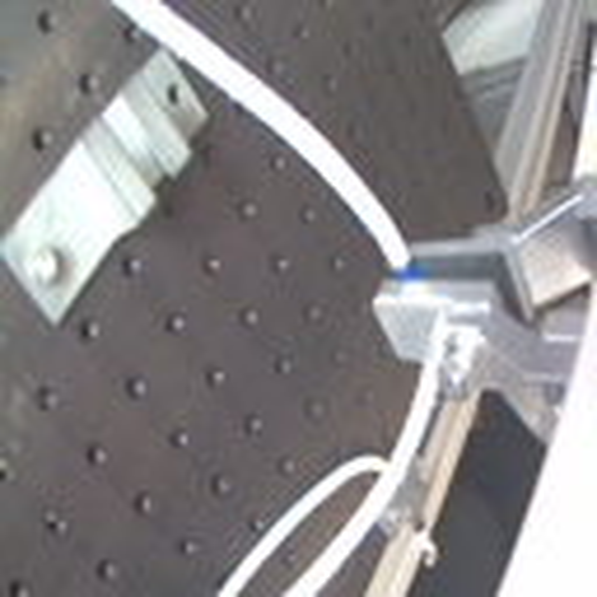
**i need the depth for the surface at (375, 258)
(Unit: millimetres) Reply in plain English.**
The camera is separated from the surface at (375, 258) by 263 mm.

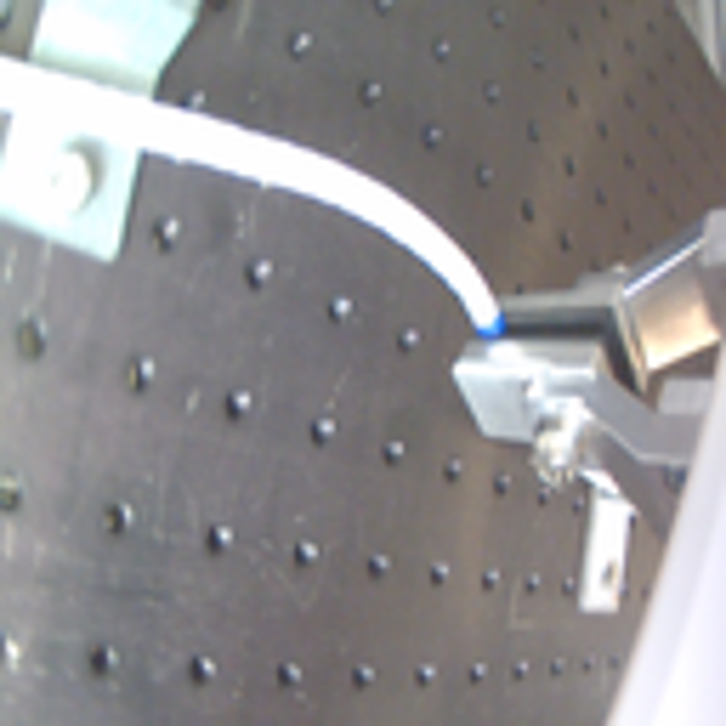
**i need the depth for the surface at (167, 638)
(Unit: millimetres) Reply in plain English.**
The camera is separated from the surface at (167, 638) by 130 mm.

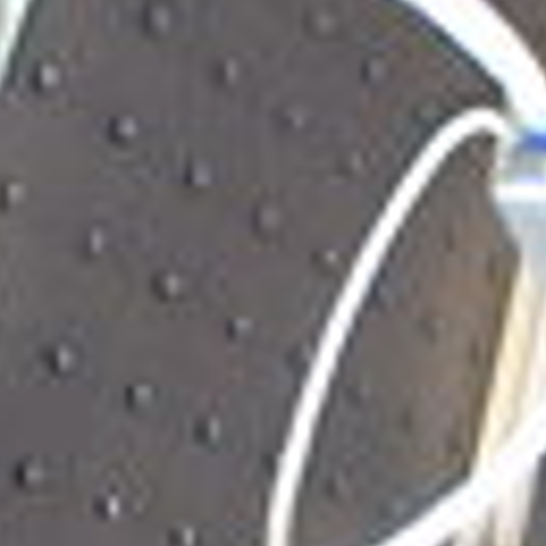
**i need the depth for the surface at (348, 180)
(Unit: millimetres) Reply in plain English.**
The camera is separated from the surface at (348, 180) by 283 mm.

